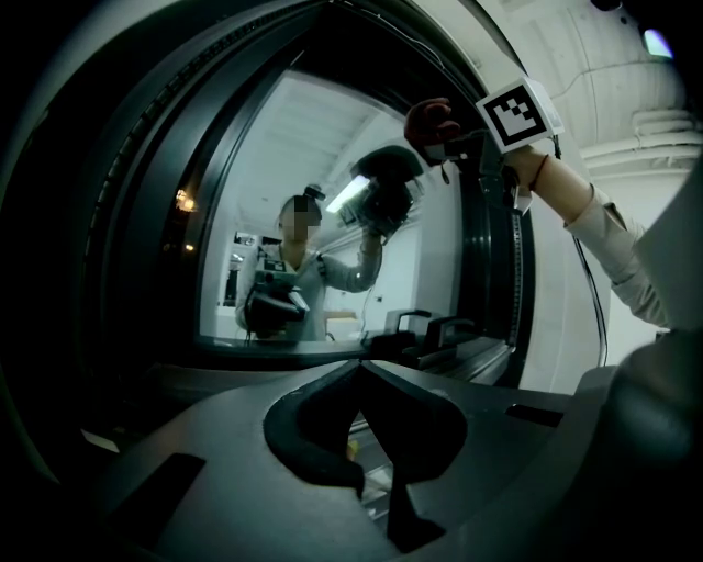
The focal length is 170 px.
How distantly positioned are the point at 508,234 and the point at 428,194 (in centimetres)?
42.0

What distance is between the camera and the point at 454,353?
0.23 metres

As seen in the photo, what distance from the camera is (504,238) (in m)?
0.38

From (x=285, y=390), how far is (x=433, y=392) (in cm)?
6.7

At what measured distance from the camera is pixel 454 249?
1.782ft

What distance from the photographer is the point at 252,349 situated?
0.18m

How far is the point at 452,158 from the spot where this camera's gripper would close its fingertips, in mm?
270

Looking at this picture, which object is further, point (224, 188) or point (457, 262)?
point (457, 262)

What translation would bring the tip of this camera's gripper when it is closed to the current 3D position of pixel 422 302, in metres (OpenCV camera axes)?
(0.277, 0.043, 0.564)

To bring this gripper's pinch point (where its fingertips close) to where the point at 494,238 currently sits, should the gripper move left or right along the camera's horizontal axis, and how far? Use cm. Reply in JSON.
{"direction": "right", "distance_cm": 41.3}

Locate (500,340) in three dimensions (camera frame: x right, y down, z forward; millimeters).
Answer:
(394, 166, 351)

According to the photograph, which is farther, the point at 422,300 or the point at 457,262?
the point at 422,300

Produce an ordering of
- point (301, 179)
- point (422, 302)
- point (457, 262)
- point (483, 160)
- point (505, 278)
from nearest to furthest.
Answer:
point (483, 160) → point (505, 278) → point (457, 262) → point (422, 302) → point (301, 179)

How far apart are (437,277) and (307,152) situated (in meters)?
2.18

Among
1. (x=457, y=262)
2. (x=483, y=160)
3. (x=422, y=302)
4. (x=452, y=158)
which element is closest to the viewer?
(x=483, y=160)

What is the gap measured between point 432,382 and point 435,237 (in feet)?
2.22

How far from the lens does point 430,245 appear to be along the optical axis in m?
0.67

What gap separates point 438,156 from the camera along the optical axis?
0.20 m

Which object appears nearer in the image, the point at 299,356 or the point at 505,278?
the point at 299,356

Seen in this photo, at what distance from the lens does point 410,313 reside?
307mm

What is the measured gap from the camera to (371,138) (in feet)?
4.67

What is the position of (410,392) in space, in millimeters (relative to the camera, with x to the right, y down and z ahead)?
(25, 51, 65)

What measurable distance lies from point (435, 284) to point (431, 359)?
0.48m

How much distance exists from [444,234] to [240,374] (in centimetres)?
70.7

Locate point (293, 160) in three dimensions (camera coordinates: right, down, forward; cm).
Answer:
(-83.3, -161.8, 189.1)

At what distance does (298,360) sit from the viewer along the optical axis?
194mm

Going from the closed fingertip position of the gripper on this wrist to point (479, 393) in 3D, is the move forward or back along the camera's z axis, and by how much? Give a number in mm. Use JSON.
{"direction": "back", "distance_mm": 57}
